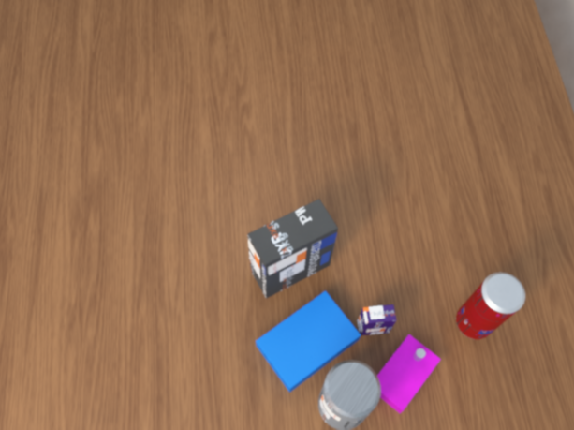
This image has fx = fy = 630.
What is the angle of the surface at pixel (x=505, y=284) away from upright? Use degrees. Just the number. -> 90
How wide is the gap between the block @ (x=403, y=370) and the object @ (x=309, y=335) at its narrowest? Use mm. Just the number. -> 49
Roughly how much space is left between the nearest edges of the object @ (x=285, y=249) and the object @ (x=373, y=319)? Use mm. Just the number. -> 90
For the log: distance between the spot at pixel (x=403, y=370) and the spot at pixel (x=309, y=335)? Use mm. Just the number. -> 132
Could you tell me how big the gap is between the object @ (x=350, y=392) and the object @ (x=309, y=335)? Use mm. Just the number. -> 21
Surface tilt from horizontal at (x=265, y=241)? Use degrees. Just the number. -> 0
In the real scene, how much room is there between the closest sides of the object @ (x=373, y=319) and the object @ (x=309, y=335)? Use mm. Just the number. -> 5
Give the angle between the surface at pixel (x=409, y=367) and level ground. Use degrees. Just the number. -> 0
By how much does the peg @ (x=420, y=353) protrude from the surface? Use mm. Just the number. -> 19
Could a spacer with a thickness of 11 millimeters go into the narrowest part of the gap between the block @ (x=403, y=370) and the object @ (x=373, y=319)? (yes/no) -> Yes
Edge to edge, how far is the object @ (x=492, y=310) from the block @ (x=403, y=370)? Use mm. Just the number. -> 56
